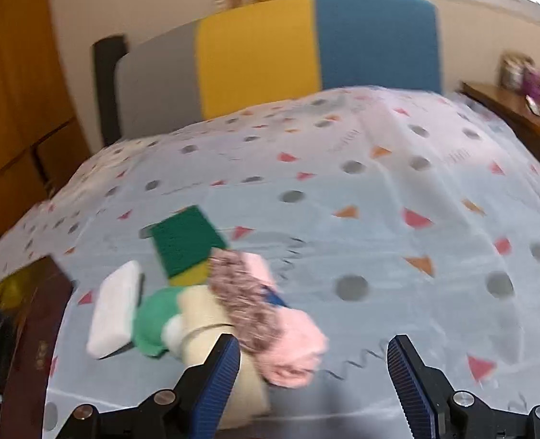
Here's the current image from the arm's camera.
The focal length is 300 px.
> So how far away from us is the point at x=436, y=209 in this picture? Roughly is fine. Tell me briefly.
Approximately 298 millimetres.
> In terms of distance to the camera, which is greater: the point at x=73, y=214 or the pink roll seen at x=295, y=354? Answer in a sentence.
The point at x=73, y=214 is deeper.
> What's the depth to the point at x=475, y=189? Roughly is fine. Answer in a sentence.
It's 317 millimetres away.
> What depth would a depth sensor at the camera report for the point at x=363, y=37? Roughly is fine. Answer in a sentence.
The point at x=363, y=37 sits about 724 millimetres away.
